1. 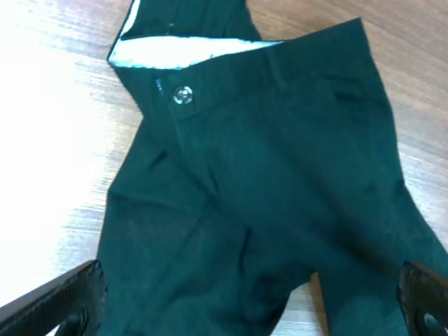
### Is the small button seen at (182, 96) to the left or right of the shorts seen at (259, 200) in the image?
Left.

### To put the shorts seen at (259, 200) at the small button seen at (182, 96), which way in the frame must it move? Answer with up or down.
Up.

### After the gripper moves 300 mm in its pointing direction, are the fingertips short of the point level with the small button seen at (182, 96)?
No.

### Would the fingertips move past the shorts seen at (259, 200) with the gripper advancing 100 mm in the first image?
No.

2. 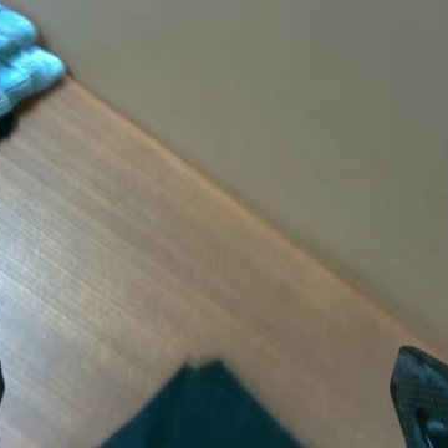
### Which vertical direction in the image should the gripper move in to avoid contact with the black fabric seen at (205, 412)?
Up.

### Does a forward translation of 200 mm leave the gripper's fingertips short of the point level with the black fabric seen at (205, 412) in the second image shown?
No.

